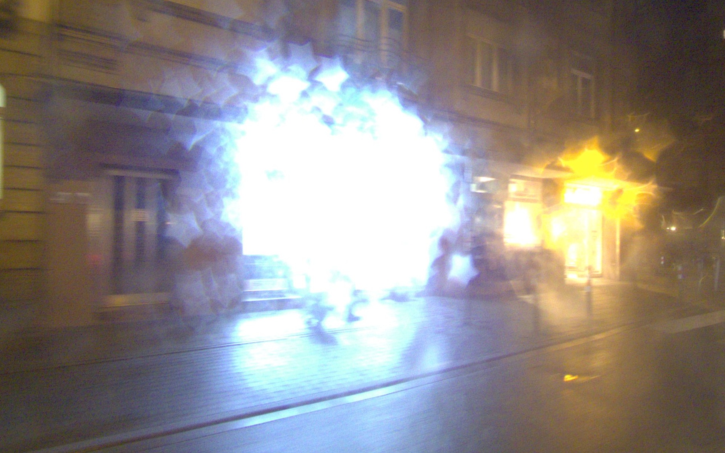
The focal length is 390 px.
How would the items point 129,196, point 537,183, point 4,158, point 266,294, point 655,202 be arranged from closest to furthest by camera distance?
1. point 4,158
2. point 129,196
3. point 266,294
4. point 537,183
5. point 655,202

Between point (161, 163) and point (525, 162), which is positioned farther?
point (525, 162)

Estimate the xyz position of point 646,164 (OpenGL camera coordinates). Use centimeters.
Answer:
(2002, 419, -2734)

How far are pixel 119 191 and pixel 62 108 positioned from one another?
141 cm

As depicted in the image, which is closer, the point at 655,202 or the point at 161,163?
the point at 161,163

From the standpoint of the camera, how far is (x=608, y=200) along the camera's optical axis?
13207 mm

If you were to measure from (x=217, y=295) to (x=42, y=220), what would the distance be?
8.83 feet

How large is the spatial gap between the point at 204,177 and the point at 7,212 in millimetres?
2654

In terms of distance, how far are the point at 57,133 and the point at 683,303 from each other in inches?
484

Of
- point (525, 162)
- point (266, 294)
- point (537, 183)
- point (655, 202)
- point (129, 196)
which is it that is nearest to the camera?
point (129, 196)

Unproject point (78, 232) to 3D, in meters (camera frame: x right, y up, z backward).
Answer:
(-4.23, -0.09, -5.97)

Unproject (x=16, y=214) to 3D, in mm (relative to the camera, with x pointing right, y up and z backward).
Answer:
(-4921, 161, -5723)

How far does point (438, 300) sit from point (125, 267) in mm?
6059

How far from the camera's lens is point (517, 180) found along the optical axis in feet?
38.1

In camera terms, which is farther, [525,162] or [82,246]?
[525,162]

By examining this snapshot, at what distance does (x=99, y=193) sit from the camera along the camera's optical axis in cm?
641

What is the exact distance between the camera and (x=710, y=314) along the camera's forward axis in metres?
7.21

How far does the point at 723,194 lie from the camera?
27.9m

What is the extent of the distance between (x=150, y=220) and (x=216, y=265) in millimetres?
1309

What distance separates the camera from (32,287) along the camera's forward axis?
575 centimetres

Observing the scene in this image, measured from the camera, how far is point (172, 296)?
6918 mm

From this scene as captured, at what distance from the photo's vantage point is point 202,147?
6811 millimetres

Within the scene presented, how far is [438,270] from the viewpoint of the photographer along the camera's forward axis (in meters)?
9.27
